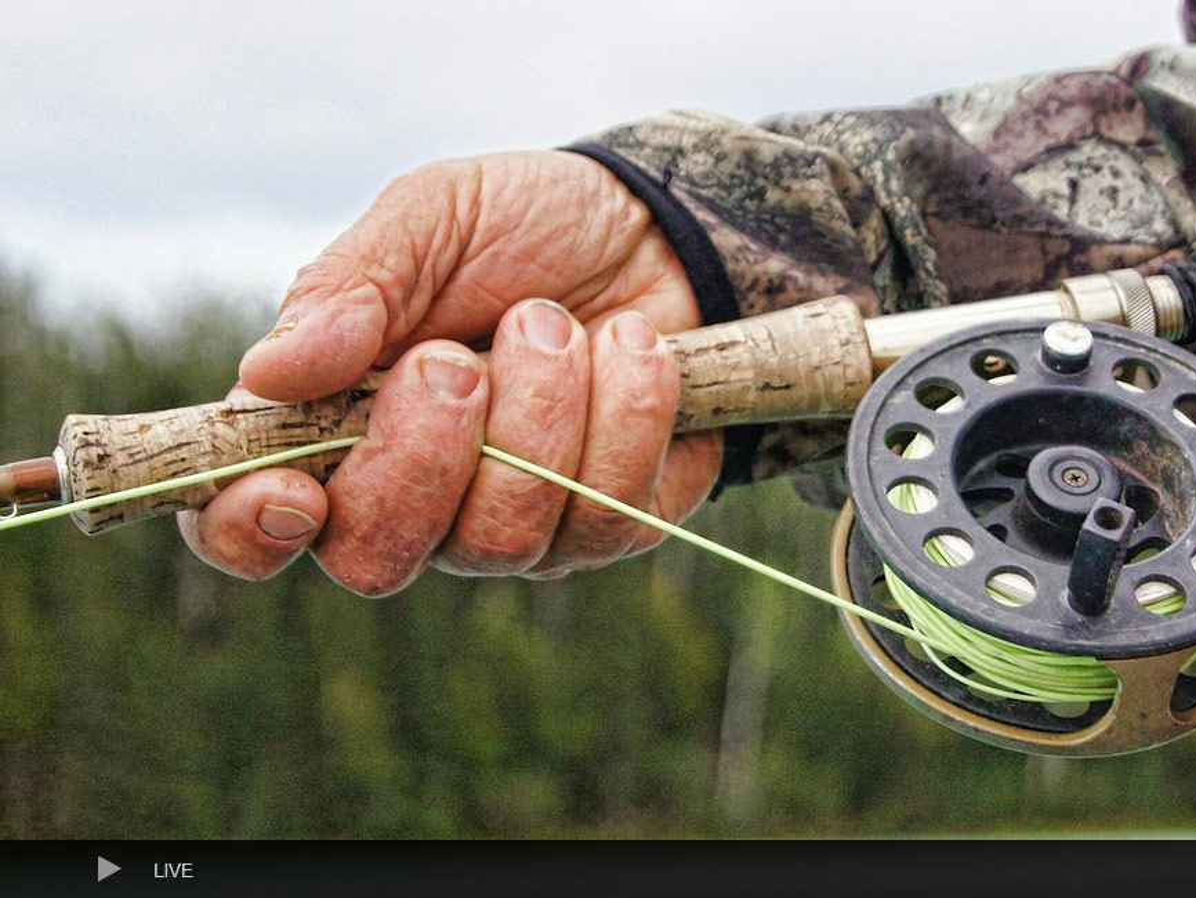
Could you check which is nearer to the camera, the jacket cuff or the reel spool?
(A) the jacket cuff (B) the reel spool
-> (B) the reel spool
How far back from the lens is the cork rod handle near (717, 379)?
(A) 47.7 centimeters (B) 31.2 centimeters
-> (A) 47.7 centimeters
